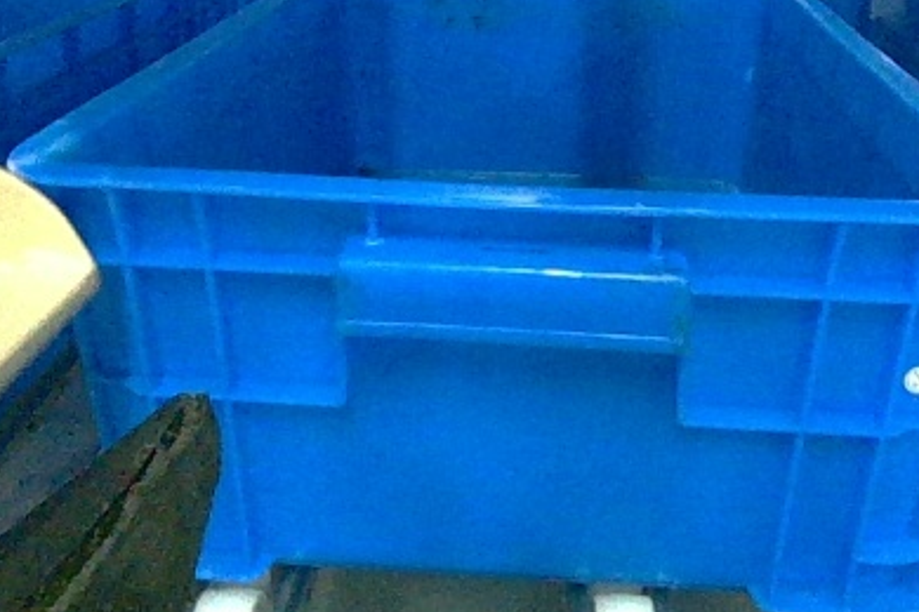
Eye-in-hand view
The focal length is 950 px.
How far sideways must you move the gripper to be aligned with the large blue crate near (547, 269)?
0.002 metres left

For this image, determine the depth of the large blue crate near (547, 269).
0.270 metres

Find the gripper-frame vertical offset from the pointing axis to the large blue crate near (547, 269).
0.078 metres down

